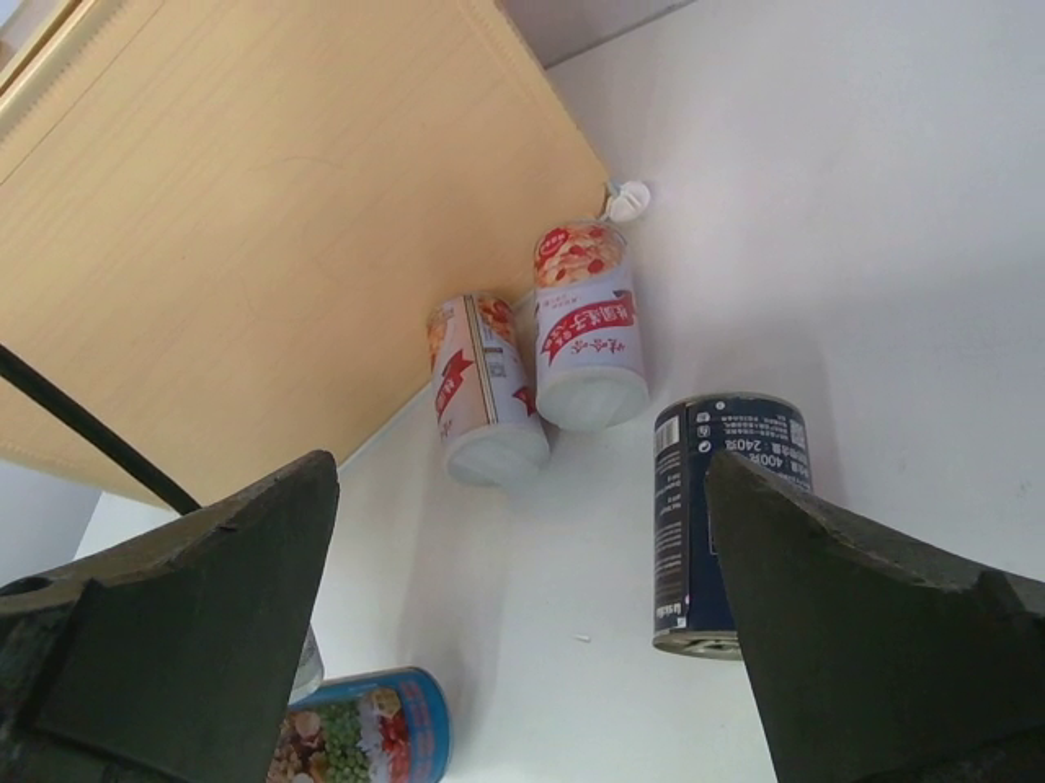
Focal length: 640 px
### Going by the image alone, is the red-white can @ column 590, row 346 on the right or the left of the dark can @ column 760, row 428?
Left

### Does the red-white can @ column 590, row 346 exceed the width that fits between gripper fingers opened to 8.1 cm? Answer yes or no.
No

